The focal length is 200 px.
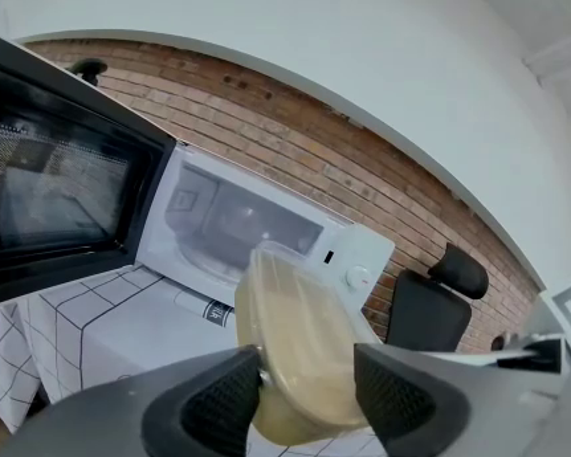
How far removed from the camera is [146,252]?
33.6 centimetres

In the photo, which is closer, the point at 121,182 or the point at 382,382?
the point at 382,382

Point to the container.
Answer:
[298, 355]

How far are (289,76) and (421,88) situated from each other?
20.95 inches

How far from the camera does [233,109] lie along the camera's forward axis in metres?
0.754

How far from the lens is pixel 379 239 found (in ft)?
1.047

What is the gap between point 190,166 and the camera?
341 millimetres

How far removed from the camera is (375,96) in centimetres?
62.9

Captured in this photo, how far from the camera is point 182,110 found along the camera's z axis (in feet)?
2.452

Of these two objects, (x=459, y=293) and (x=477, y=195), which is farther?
(x=459, y=293)

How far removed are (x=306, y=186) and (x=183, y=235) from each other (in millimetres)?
491

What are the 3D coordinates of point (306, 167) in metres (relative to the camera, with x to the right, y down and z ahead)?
(0.082, -0.243, 0.780)

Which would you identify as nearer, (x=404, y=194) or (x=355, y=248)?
(x=355, y=248)

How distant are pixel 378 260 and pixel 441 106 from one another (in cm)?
81.7

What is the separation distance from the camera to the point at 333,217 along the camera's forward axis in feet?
1.125

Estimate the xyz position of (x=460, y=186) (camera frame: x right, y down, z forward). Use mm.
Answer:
(745, -201, 682)

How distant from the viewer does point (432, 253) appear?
0.825m

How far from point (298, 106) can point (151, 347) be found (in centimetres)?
87.9
